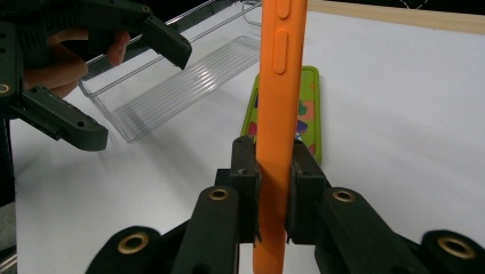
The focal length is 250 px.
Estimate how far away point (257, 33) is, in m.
0.41
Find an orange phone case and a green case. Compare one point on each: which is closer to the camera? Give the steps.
Orange phone case: pixel (284, 11), depth ≈ 6.5 cm
Green case: pixel (307, 133), depth ≈ 22.5 cm
Comparison: 6.5 < 22.5
Closer to the camera: orange phone case
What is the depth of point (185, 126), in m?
0.30
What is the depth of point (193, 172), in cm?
24.1
